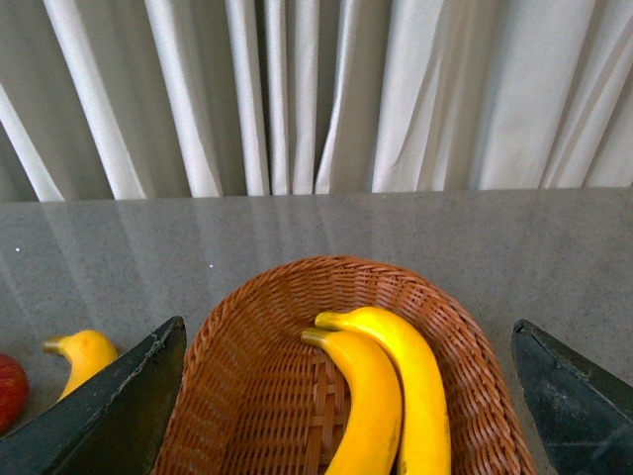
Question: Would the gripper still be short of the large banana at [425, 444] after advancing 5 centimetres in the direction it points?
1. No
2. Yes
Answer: 2

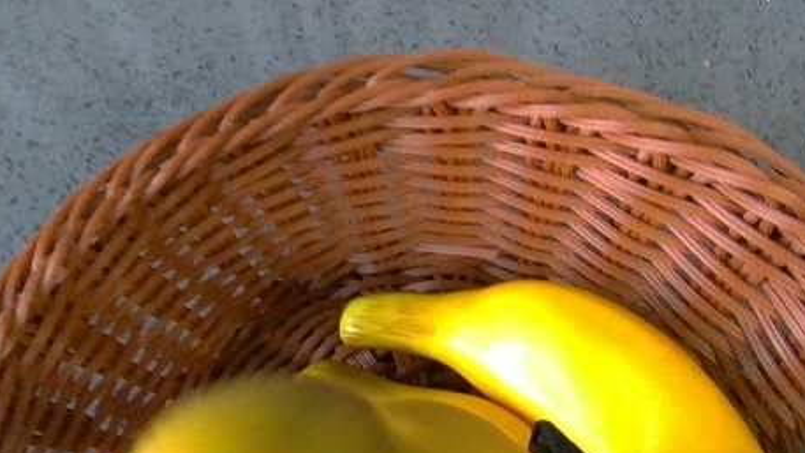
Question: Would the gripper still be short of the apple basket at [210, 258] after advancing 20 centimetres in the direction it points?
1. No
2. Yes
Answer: 1

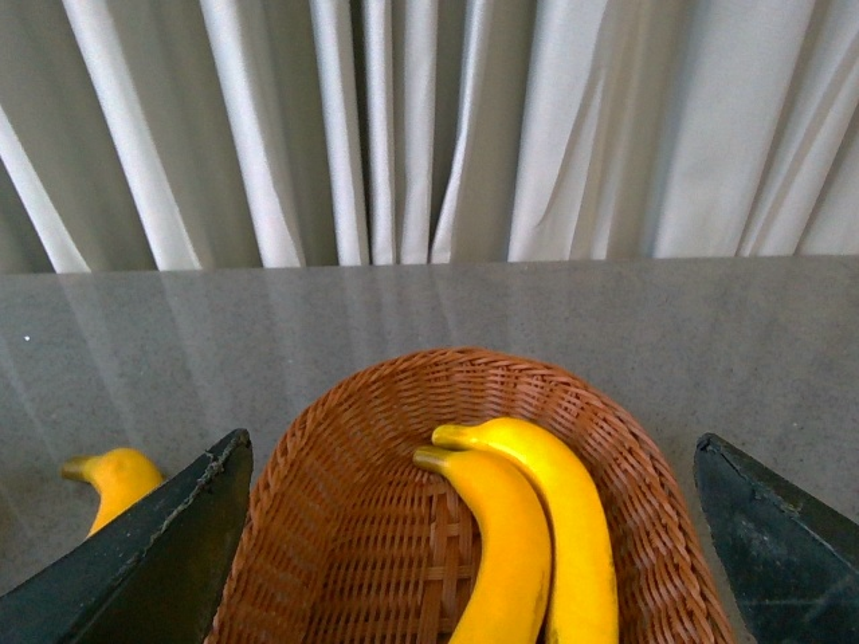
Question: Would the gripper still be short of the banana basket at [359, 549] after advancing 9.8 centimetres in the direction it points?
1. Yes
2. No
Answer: 1

